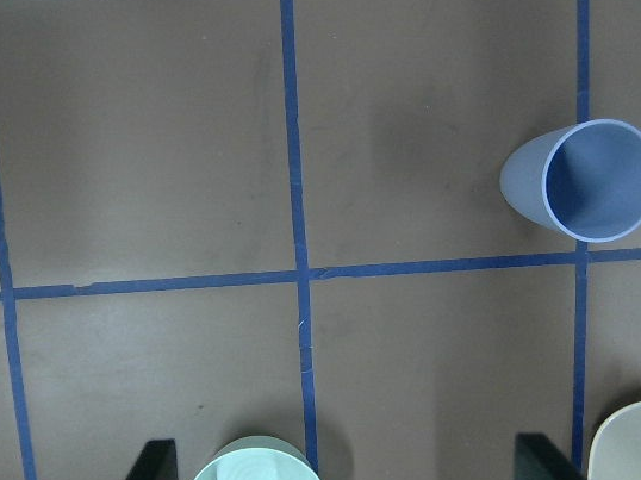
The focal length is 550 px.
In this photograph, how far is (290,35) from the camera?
43.3 cm

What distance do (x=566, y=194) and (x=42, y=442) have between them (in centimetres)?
48.5

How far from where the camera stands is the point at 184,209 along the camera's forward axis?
446 millimetres

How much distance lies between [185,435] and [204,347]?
8.1cm

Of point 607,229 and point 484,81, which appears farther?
point 484,81

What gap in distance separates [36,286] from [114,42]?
207mm

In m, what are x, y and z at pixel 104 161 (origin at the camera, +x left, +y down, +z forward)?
(0.173, -0.063, 0.437)

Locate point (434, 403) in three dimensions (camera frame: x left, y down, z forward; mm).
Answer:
(-99, 142, 480)

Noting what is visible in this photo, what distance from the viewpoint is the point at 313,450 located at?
1.572 feet

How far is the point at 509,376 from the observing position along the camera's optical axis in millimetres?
481

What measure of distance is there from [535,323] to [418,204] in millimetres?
146

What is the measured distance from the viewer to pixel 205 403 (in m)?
0.468

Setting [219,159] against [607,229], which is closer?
[607,229]

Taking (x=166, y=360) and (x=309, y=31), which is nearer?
(x=309, y=31)

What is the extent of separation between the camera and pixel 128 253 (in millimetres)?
448

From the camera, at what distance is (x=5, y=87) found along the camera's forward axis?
42.5cm

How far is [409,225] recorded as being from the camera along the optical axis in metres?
0.458

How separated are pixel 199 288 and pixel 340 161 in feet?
0.514

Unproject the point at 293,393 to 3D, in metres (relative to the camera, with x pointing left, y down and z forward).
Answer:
(0.023, 0.132, 0.472)

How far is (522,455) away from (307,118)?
344 millimetres

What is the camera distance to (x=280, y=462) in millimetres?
476
